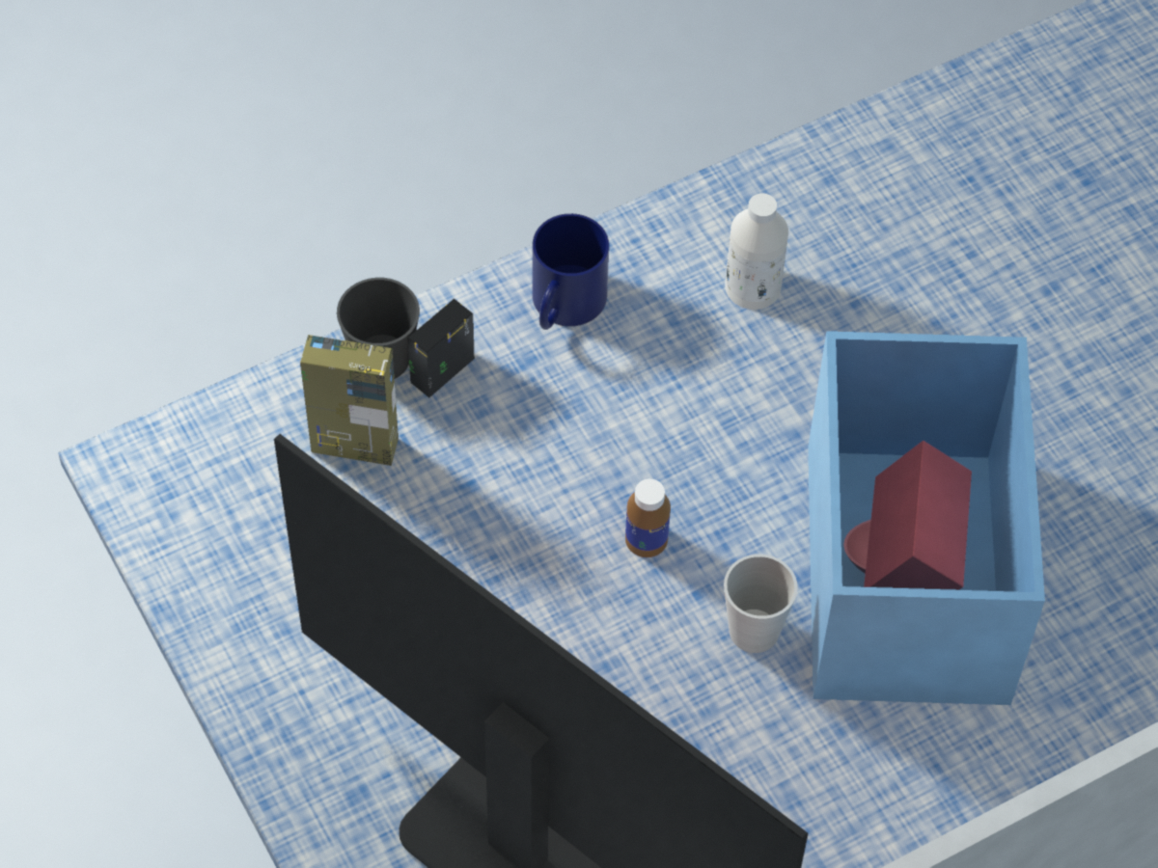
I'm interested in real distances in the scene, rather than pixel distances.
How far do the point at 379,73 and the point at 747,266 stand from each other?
1.577 metres

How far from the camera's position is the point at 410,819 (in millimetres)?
2755

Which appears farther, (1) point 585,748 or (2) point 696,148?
(2) point 696,148

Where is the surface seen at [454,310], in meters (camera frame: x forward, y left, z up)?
(2.980, 0.131, 0.131)

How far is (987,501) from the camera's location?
9.726ft

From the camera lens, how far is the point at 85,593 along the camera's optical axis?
3.968 meters

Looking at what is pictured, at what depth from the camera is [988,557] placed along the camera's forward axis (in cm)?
292.9

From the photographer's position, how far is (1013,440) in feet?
9.249

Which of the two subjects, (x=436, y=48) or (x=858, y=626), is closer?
(x=858, y=626)

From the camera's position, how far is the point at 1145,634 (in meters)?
2.887

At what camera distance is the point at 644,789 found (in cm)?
243.8

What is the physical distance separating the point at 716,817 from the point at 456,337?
2.582ft

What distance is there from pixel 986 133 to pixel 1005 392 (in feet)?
1.506

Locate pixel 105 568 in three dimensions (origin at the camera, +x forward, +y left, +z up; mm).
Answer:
(3990, 671, -191)

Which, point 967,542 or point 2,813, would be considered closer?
point 967,542

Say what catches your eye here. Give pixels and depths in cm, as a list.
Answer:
- bottle (647,519): 286.5 cm
- box (441,347): 297.0 cm

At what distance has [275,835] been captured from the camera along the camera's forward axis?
2754mm

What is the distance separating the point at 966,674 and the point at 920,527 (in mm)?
156
